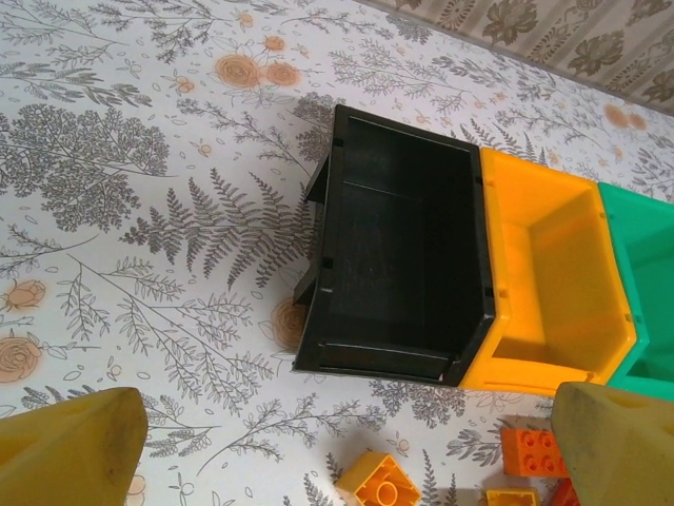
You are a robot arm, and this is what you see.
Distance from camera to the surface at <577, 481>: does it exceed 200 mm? no
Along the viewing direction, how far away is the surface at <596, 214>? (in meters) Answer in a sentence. The surface at <596, 214> has a depth from the camera of 0.339 m.
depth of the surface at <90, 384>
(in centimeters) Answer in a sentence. The surface at <90, 384> lies at roughly 24.8 cm from the camera.
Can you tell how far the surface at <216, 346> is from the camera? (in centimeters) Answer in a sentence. Looking through the camera, the surface at <216, 346> is about 28.0 cm away.
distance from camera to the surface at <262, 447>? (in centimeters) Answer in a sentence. The z-distance from the camera to the surface at <262, 447> is 26.5 cm.
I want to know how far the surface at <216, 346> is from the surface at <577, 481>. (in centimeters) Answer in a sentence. The distance from the surface at <216, 346> to the surface at <577, 481> is 23.7 cm.
